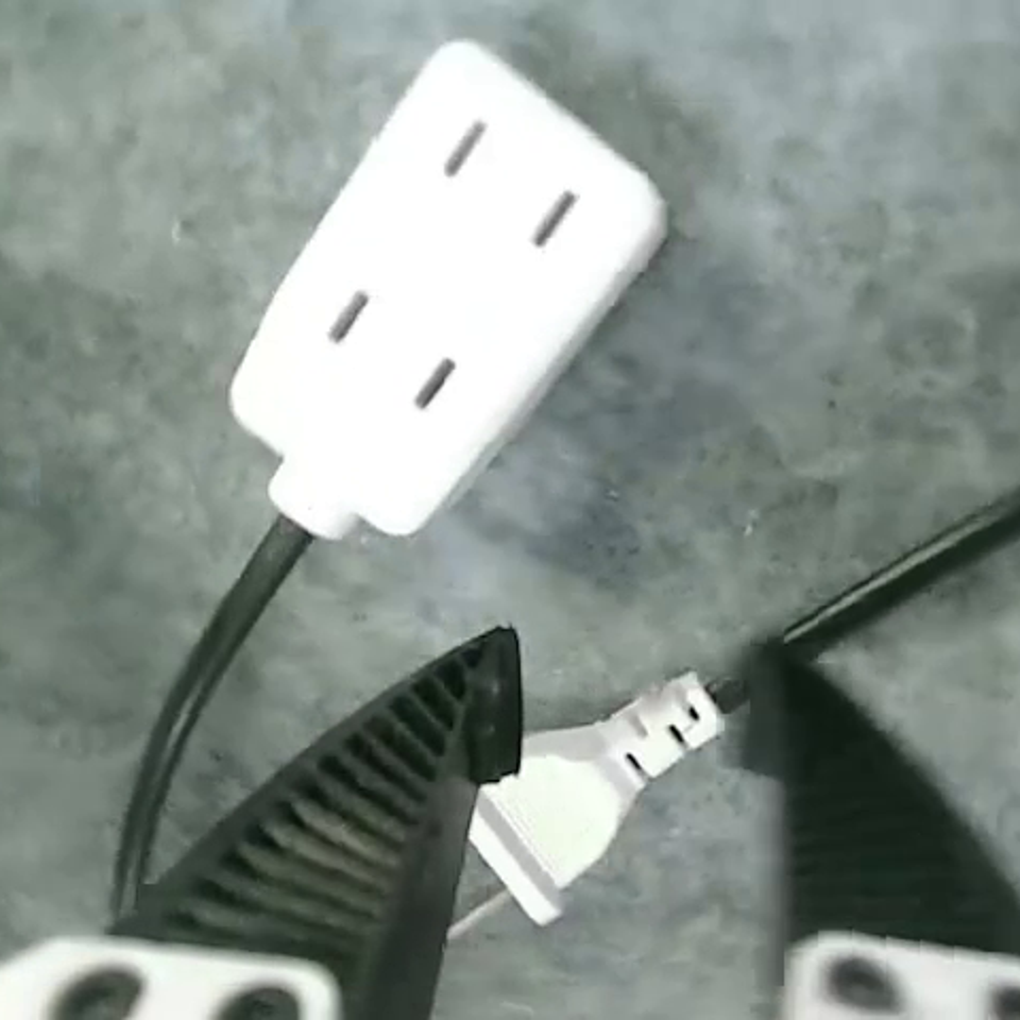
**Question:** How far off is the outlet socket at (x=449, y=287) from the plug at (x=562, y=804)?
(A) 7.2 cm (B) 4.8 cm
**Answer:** (A) 7.2 cm

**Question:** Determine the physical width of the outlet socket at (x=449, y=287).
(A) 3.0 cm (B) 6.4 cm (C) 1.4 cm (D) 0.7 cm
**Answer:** (A) 3.0 cm

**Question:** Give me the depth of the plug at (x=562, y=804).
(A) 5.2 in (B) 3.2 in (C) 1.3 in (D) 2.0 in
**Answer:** (A) 5.2 in

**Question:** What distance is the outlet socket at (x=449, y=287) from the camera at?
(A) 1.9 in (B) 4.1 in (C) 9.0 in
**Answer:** (B) 4.1 in

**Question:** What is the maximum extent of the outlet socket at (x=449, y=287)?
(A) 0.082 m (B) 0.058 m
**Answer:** (B) 0.058 m

